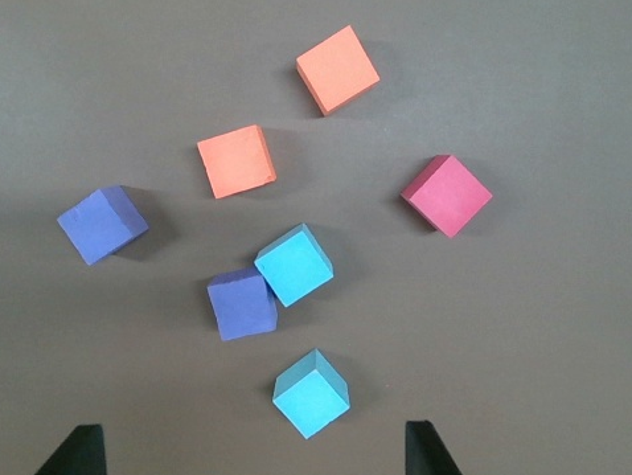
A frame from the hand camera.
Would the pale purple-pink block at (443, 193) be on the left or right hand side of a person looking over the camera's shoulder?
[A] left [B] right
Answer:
[B]
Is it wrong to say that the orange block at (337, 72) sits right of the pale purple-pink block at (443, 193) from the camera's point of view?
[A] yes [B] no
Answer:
[A]
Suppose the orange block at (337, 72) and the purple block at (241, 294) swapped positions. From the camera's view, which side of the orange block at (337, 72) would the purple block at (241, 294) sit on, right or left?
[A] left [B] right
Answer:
[B]
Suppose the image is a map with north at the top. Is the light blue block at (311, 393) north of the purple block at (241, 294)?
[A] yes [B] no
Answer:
[B]
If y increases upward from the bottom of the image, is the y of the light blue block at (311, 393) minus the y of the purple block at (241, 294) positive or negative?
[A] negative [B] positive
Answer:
[A]
